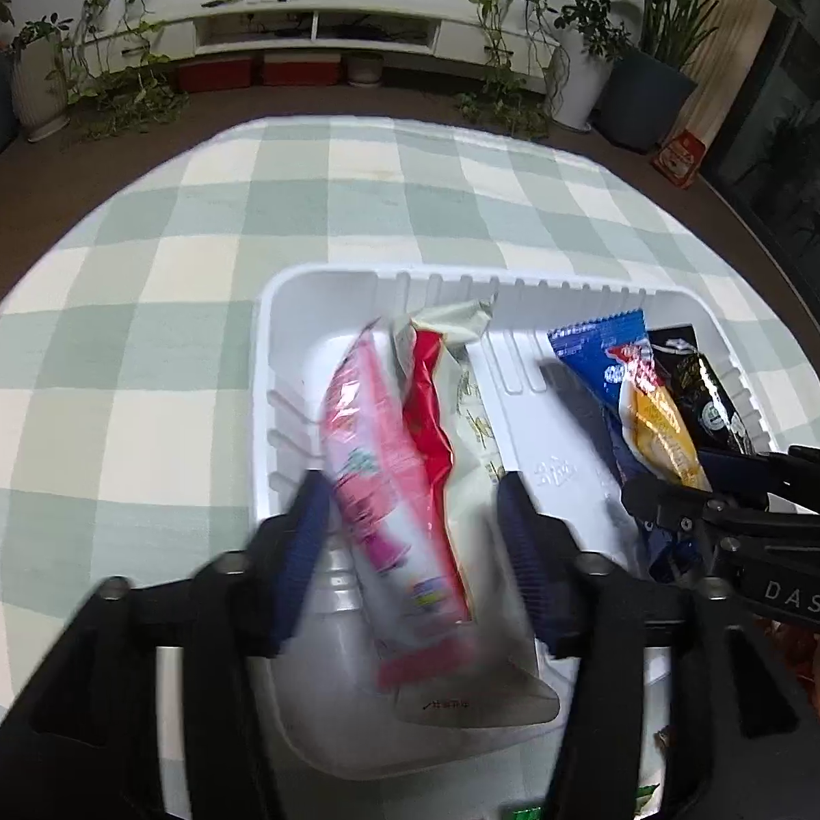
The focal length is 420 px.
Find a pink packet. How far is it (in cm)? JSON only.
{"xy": [415, 605], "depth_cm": 10.8}
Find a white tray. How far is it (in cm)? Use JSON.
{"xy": [331, 716], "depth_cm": 11.2}
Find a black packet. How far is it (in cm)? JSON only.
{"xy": [707, 410], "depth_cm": 18.3}
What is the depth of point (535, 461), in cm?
18.2
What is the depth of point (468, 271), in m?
0.198
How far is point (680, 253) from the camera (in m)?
0.322
